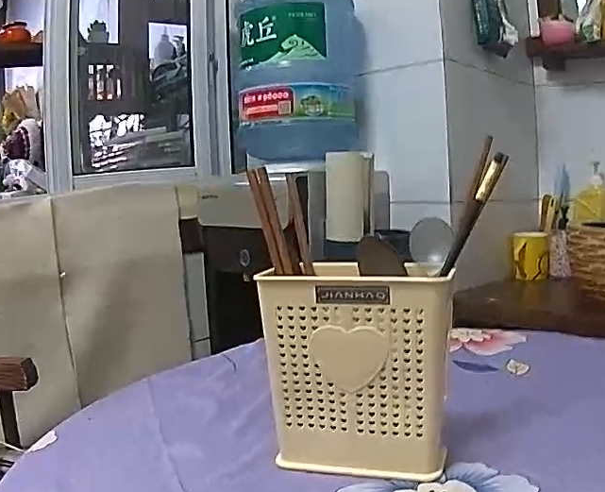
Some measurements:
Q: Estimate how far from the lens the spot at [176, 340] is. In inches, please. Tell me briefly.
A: Approximately 51.4 inches.
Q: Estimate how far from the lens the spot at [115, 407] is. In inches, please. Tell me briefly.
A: Approximately 23.1 inches.
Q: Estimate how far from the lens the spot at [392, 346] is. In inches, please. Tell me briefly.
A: Approximately 15.6 inches.
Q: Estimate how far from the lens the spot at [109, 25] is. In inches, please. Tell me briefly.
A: Approximately 49.3 inches.
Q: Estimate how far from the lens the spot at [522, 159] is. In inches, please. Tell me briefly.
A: Approximately 52.8 inches.
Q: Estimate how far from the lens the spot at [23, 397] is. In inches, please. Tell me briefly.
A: Approximately 41.6 inches.
